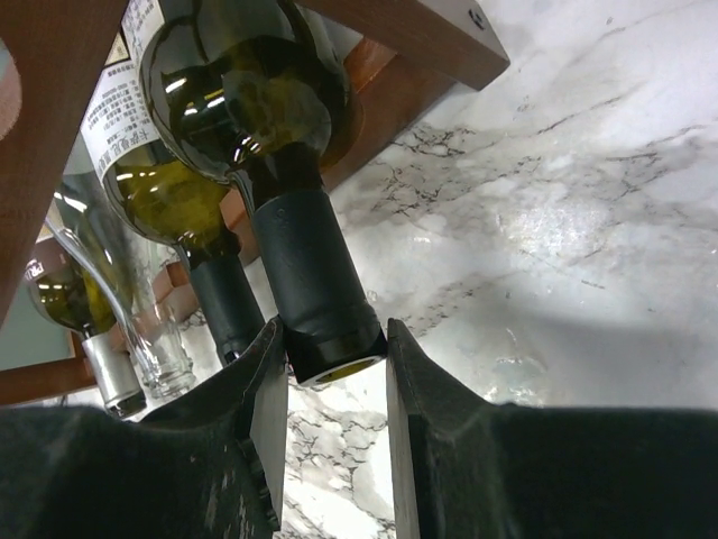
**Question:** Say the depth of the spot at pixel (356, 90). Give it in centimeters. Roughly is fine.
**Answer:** 15 cm

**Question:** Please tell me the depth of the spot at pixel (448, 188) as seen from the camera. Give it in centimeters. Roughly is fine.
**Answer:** 17 cm

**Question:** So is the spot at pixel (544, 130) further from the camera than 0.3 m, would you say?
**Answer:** no

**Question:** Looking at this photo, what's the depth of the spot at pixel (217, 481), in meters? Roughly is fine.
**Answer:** 0.07 m

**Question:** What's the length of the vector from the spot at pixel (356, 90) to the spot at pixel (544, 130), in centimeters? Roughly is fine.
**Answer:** 7 cm

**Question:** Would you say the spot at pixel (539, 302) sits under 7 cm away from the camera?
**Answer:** no

